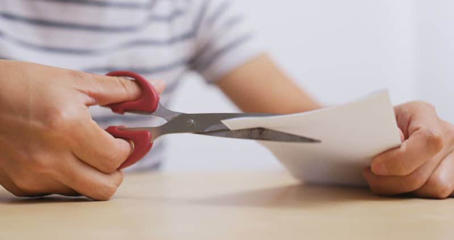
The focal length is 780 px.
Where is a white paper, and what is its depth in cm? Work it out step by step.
Position in the image: (336, 138)
Endpoints: (226, 124), (398, 131)
Apparent size = sqrt((398 - 226)^2 + (131 - 124)^2) = 172 px
Real size ≈ 13.6 cm
Depth = focal length * real size / apparent size = 780 * 13.6 / 172 = 61.7 cm
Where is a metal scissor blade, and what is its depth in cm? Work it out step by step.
Position in the image: (261, 135)
Endpoints: (195, 133), (320, 141)
Apparent size = sqrt((320 - 195)^2 + (141 - 133)^2) = 125 px
Real size ≈ 10.2 cm
Depth = focal length * real size / apparent size = 780 * 10.2 / 125 = 63.6 cm
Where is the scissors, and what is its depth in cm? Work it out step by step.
Position in the image: (180, 122)
Endpoints: (109, 107), (320, 141)
Apparent size = sqrt((320 - 109)^2 + (141 - 107)^2) = 214 px
Real size ≈ 17.7 cm
Depth = focal length * real size / apparent size = 780 * 17.7 / 214 = 64.5 cm
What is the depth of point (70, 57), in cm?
93.2
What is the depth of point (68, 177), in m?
0.614
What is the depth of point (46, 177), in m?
0.616
